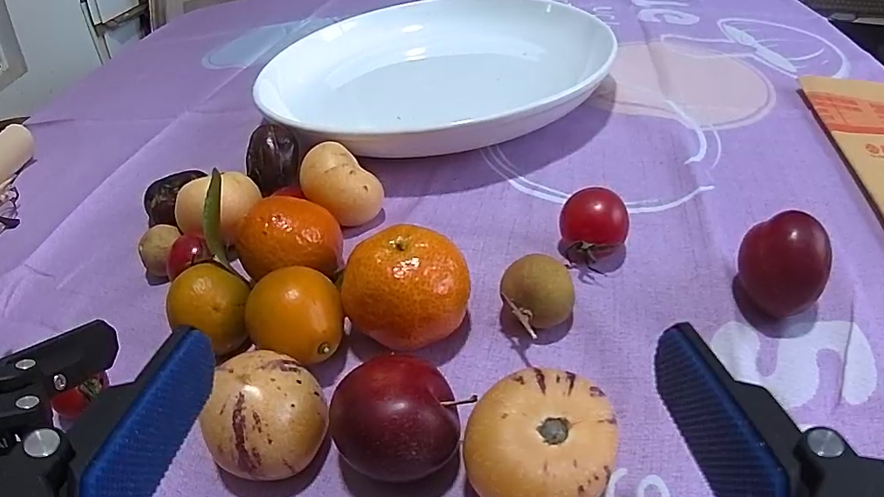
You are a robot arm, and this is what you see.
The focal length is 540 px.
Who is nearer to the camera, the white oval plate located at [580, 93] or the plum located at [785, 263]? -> the plum
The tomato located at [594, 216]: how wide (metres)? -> 0.030 metres
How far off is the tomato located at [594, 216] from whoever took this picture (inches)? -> 8.5 inches
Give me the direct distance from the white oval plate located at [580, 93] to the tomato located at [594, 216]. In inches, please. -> 3.9 inches
